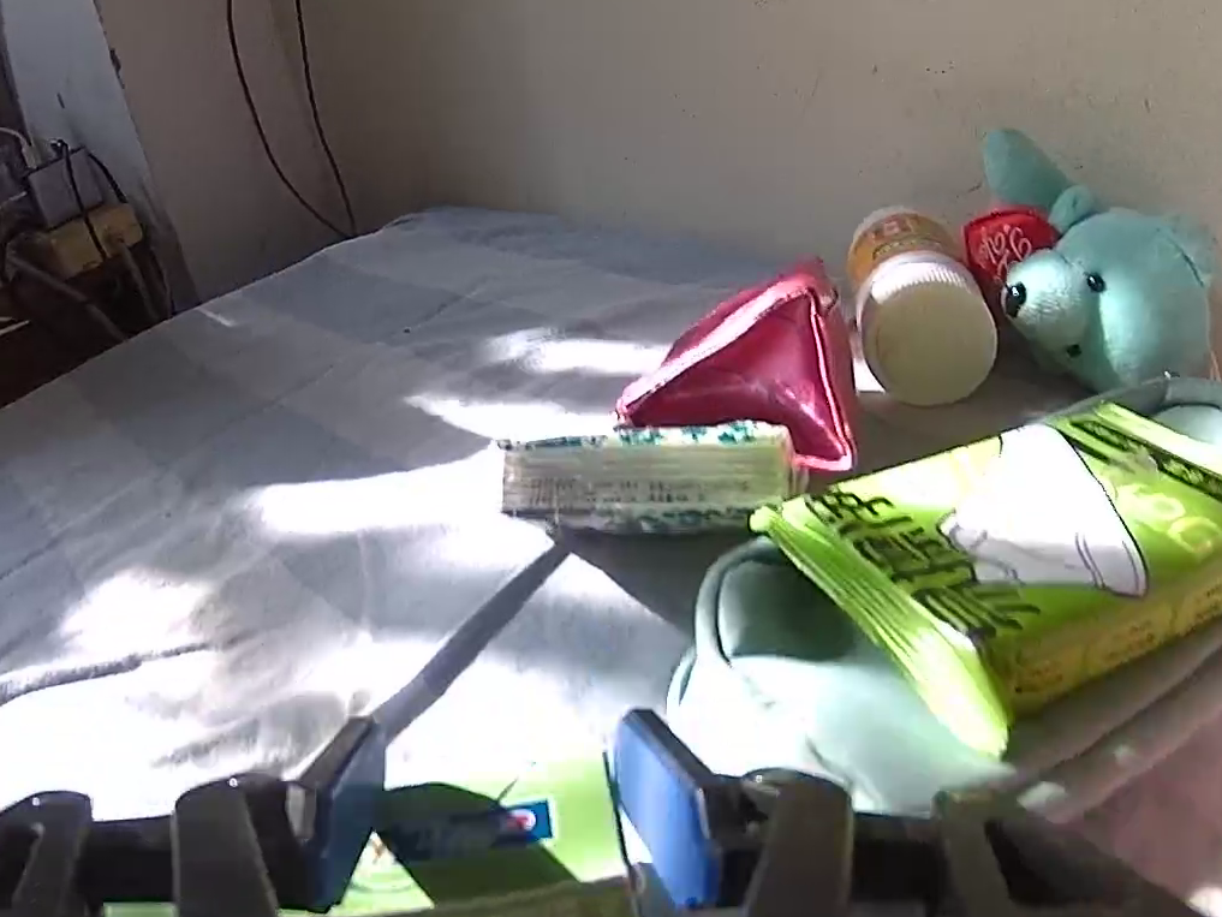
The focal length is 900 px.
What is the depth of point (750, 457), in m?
0.220
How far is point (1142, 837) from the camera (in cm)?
15.0
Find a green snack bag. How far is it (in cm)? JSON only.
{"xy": [1041, 559], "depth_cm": 16.5}
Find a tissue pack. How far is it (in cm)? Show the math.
Location: (644, 487)
Edge pixels: (501, 490), (805, 472)
Apparent size = sqrt((805 - 501)^2 + (490 - 472)^2) = 305 px
True size ≈ 8.0 cm
Depth = focal length * true size / apparent size = 900 * 8.0 / 305 = 23.6 cm
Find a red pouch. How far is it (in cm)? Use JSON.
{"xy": [764, 379], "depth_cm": 24.4}
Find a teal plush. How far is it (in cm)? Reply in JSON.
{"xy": [1113, 295], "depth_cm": 25.3}
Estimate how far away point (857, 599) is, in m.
0.177
